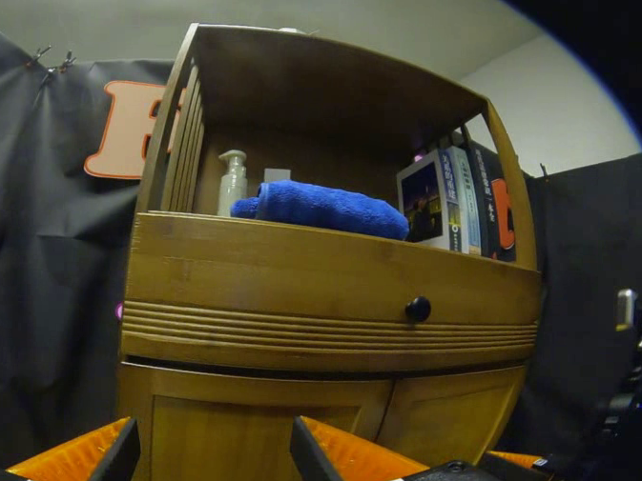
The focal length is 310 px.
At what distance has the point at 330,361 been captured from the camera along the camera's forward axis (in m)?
0.255

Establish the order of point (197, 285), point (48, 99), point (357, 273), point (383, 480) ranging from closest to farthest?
point (383, 480), point (197, 285), point (357, 273), point (48, 99)

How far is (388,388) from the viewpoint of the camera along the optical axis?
27.2 cm

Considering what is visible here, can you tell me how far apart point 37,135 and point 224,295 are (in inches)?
24.61

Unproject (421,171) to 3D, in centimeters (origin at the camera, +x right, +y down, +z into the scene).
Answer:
(21.2, -15.9, 59.2)

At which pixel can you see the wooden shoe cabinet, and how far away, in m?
[331, 268], 0.274 m

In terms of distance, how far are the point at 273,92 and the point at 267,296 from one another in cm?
47.5

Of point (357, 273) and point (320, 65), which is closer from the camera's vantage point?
point (357, 273)

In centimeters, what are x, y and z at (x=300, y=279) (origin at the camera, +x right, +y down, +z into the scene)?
(-1.8, 3.8, 26.3)

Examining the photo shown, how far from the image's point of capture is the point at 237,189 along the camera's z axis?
48.1 centimetres

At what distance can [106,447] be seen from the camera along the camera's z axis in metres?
0.074

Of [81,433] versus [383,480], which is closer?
[383,480]

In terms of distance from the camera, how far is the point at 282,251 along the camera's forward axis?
264mm

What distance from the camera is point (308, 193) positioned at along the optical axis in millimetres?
309

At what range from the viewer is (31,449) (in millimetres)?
249

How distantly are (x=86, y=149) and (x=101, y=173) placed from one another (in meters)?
0.086

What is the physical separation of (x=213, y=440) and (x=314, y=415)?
3.96 inches

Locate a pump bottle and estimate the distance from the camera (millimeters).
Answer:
(233, 181), 486 millimeters

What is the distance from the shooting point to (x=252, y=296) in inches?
9.68

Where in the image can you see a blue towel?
(325,206)
